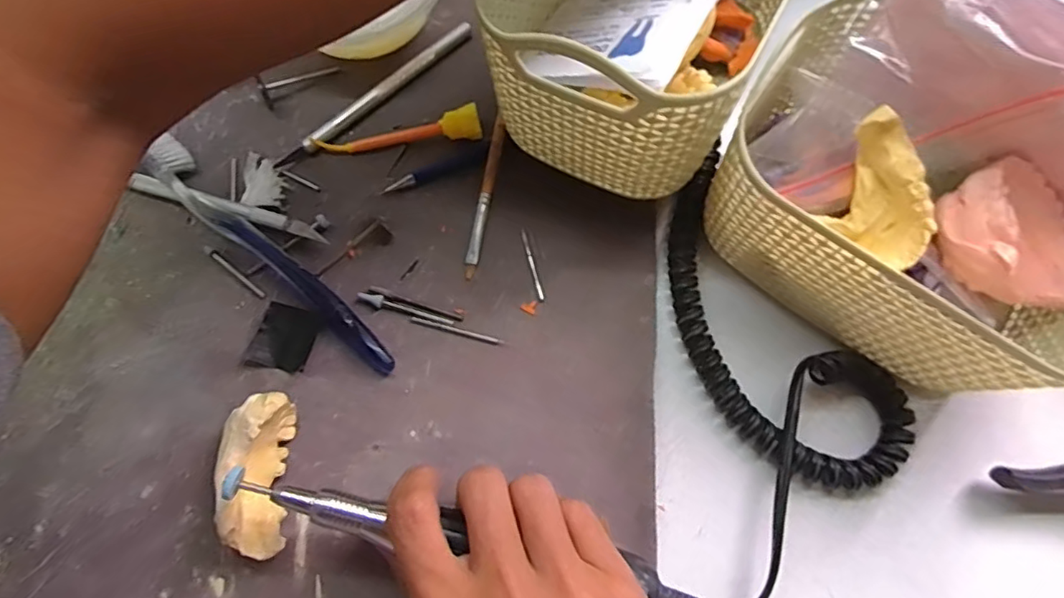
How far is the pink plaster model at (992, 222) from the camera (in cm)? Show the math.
Edge pixels: (1010, 155), (1010, 304)
Actual size parallel to the image plane ~ 6.3 cm
Apparent size = 304 - 155 = 149 px
Focal length ~ 560 px
Depth = focal length * actual size / apparent size = 560 * 6.3 / 149 = 23.7 cm
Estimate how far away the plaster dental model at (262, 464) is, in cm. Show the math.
Edge pixels: (261, 392), (244, 556)
Actual size parallel to the image plane ~ 7.2 cm
Apparent size = sqrt((261 - 244)**2 + (556 - 392)**2) = 165 px
Depth = focal length * actual size / apparent size = 560 * 7.2 / 165 = 24.4 cm
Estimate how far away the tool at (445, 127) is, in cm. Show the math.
Edge pixels: (321, 149), (478, 110)
Actual size parallel to the image plane ~ 8.6 cm
Apparent size = sqrt((478 - 321)**2 + (149 - 110)**2) = 162 px
Depth = focal length * actual size / apparent size = 560 * 8.6 / 162 = 29.7 cm
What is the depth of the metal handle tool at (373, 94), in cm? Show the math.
Edge pixels: (283, 166), (471, 26)
Actual size parallel to the image plane ~ 12.9 cm
Apparent size = sqrt((471 - 283)**2 + (166 - 26)**2) = 234 px
Depth = focal length * actual size / apparent size = 560 * 12.9 / 234 = 30.9 cm
